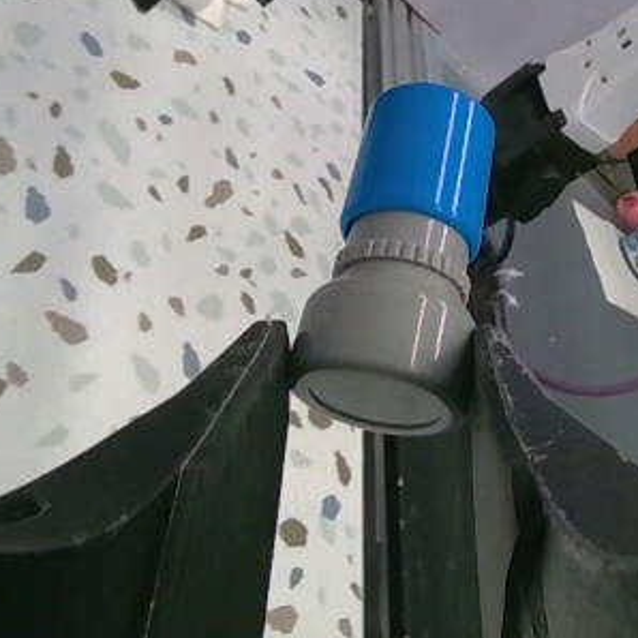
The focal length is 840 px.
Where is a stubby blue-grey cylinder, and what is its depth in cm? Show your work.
Position in the image: (422, 161)
Opposite edges: (359, 154), (489, 177)
Size in pixels = sqrt((489 - 359)**2 + (177 - 154)**2) = 132 px
Physical size ~ 2.6 cm
Distance = focal length * physical size / size in pixels = 840 * 2.6 / 132 = 16.5 cm
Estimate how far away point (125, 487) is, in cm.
7.6
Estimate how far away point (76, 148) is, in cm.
41.4
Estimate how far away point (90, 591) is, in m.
0.053
